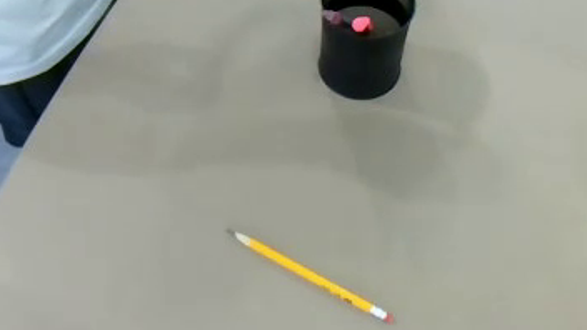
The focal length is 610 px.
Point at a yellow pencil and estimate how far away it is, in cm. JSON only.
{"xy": [249, 242], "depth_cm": 52.0}
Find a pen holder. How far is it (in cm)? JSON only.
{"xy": [382, 4], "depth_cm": 53.7}
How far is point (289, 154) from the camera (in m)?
0.555
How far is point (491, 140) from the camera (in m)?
0.560
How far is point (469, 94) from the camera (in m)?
0.579
